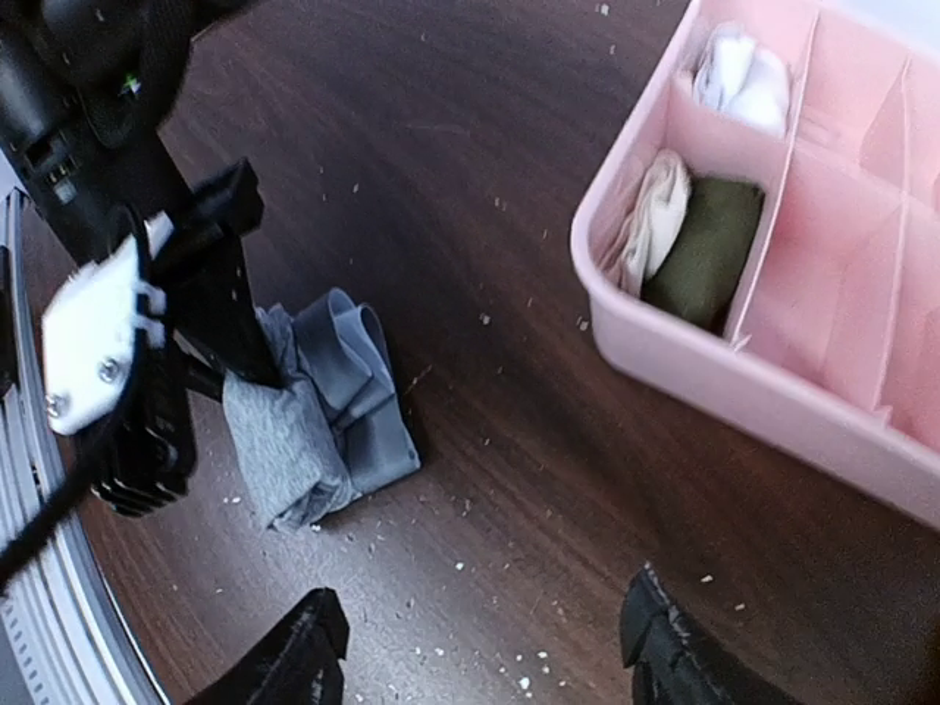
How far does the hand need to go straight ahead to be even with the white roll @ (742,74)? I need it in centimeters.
~18.2 cm

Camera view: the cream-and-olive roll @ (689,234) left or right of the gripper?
Right

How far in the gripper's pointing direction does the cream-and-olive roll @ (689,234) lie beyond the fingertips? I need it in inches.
~5.1 in

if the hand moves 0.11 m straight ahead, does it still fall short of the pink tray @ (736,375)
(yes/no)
No

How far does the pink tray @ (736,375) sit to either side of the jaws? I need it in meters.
0.082 m to the right

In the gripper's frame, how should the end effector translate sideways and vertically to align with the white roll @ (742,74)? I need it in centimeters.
13.4 cm to the right and 13.5 cm up

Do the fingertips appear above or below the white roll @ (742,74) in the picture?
Below

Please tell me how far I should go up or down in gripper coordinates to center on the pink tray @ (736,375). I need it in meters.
0.021 m up

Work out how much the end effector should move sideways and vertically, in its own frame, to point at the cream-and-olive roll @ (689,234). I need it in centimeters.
8.5 cm to the right and 5.5 cm up

